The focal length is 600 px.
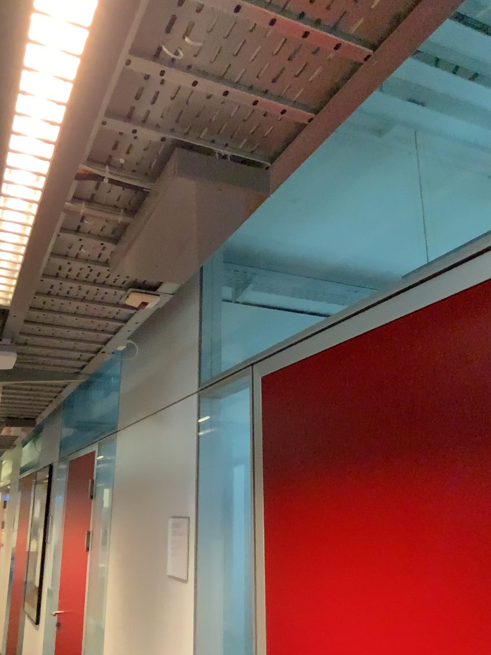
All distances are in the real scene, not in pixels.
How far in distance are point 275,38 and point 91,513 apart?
3862 millimetres

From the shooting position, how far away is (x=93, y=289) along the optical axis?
5.52 ft

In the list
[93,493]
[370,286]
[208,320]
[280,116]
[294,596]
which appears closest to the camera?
[280,116]

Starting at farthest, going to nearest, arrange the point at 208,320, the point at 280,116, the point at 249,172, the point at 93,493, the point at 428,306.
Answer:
the point at 93,493 → the point at 208,320 → the point at 428,306 → the point at 249,172 → the point at 280,116

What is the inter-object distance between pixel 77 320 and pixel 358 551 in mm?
1179

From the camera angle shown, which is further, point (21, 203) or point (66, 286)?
point (66, 286)

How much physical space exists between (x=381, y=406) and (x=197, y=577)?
3.74ft

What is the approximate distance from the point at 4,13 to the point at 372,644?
1230 mm

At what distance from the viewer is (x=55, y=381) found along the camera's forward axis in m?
2.83

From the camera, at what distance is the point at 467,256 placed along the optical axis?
108 centimetres

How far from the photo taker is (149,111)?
37.5 inches

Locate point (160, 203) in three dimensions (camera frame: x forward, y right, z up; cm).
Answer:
(109, -16, 23)

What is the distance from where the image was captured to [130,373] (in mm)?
3240

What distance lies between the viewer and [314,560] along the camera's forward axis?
1.41 metres

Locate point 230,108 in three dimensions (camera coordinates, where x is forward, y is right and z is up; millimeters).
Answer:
(951, -24, 350)

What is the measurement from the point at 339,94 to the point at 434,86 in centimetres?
172

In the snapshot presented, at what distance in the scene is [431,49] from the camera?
7.19ft

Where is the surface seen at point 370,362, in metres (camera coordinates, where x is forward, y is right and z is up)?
(1.32, 0.28, -0.08)

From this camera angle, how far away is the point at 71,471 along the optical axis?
169 inches

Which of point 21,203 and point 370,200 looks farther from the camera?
point 370,200

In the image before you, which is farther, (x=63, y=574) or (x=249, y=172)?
(x=63, y=574)

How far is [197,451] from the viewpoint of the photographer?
2194 millimetres

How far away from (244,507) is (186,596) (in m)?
0.38
